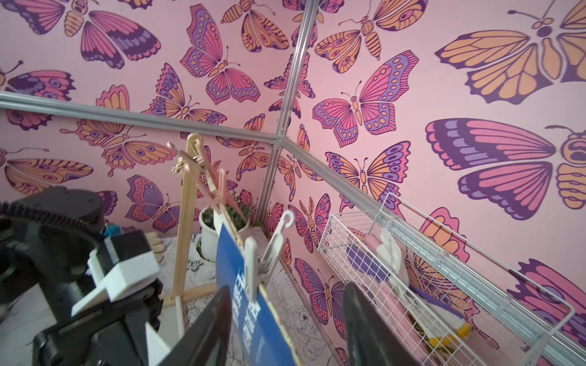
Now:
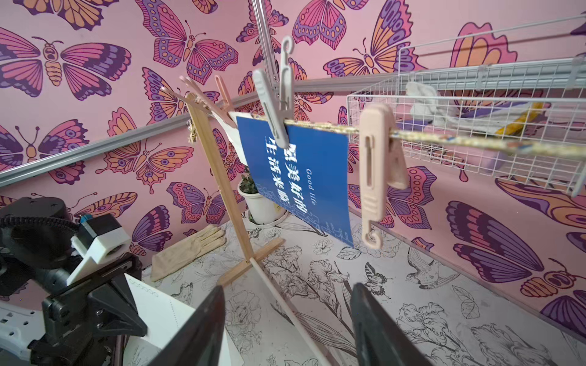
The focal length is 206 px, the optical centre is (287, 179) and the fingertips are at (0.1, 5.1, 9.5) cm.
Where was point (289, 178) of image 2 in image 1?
[245, 320]
